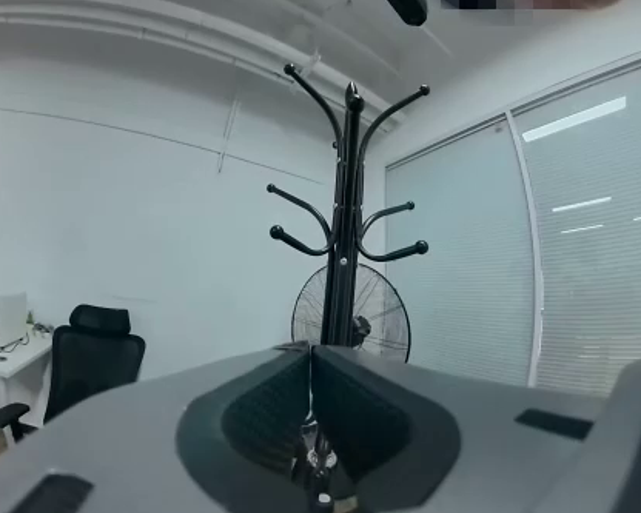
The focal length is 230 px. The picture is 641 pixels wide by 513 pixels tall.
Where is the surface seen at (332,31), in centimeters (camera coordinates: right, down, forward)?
(11.8, -180.9, 138.7)

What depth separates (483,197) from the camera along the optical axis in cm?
124.7

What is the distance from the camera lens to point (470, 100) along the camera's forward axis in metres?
1.303

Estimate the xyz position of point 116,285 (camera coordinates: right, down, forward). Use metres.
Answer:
(-1.207, 0.199, 1.101)

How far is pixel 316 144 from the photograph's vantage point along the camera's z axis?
1946 millimetres

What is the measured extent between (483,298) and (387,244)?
838 mm

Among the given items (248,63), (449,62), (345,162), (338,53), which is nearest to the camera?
(345,162)

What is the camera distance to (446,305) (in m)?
1.383

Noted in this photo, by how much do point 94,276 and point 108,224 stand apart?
1.080 feet

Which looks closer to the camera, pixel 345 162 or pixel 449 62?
pixel 345 162

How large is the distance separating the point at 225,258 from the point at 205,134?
3.030 ft

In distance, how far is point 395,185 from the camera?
1.842 metres

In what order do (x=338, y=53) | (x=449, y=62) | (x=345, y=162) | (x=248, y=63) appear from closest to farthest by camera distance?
(x=345, y=162) < (x=248, y=63) < (x=449, y=62) < (x=338, y=53)

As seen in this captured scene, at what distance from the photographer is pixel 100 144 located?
1.044 m

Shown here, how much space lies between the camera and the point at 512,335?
1.029 meters

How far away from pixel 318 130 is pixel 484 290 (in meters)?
1.854

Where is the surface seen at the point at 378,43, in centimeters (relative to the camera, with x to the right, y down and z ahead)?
(61.3, -211.8, 176.1)

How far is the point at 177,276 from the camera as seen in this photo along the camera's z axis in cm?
130.3

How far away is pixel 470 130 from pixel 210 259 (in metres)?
1.962

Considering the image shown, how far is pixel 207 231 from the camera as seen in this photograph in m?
1.418

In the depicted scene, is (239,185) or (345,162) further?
(239,185)

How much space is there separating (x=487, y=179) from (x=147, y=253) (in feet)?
7.044

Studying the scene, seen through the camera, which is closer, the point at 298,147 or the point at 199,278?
the point at 199,278
